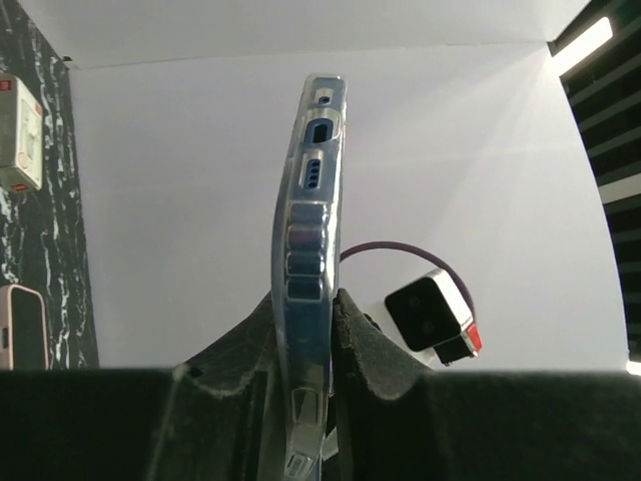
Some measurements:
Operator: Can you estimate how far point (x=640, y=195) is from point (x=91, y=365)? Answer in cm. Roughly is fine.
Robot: 265cm
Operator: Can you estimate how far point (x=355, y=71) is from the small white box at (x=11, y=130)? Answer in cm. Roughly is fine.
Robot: 60cm
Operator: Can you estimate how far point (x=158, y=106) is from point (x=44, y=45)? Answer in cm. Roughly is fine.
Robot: 19cm
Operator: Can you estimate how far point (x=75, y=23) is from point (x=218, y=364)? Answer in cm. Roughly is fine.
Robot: 77cm
